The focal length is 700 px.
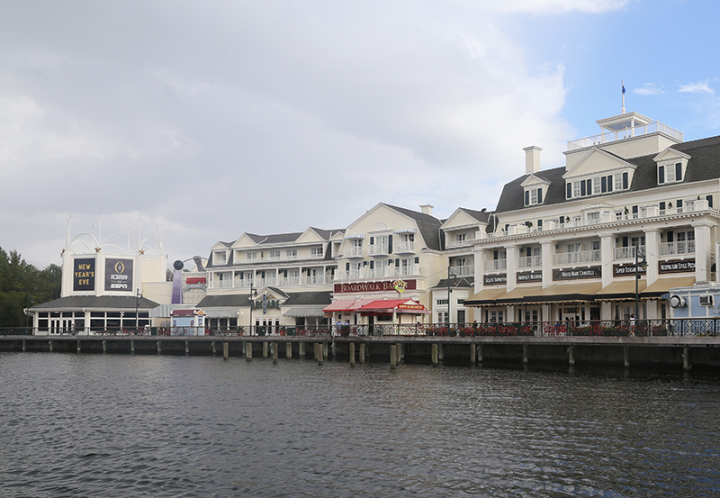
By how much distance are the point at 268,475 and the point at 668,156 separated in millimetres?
42954

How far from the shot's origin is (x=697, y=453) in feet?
66.9

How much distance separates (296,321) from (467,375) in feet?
121

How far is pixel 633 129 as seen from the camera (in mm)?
57562

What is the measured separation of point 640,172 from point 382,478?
141 ft

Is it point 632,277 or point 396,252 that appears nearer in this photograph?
point 632,277

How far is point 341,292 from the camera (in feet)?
240

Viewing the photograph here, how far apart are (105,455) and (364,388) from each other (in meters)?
17.7

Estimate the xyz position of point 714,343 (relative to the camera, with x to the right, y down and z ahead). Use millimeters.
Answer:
(18782, 5012, 37375)

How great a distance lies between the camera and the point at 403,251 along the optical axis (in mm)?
68500

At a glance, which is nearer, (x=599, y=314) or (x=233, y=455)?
(x=233, y=455)

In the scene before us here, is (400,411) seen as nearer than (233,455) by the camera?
No

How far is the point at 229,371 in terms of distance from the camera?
49.2 m

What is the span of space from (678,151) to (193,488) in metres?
45.3

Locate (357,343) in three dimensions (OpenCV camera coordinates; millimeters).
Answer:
(-195, 8180, 61000)

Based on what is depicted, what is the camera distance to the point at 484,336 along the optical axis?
49.6 m

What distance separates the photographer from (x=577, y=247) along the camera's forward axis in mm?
55562

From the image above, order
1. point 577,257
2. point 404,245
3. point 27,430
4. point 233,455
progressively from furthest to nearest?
point 404,245 > point 577,257 > point 27,430 > point 233,455

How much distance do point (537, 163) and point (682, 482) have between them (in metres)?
50.8

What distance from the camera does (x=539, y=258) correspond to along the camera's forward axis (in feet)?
190

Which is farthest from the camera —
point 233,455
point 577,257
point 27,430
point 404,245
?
point 404,245

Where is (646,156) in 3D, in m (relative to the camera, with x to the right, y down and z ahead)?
(22.45, -7.26, 55.19)

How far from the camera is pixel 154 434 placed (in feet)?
81.3
